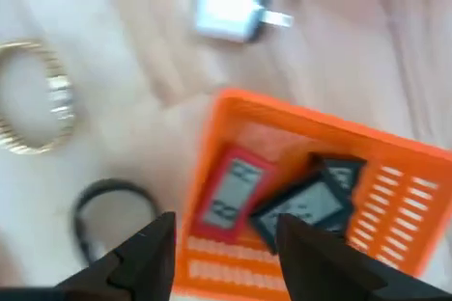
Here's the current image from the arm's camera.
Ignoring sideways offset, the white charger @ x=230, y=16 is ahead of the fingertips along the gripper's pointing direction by 8cm.
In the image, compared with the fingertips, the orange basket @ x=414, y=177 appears higher.
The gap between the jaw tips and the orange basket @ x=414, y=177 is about 15cm.
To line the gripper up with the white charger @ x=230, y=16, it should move 1cm right and 7cm up.
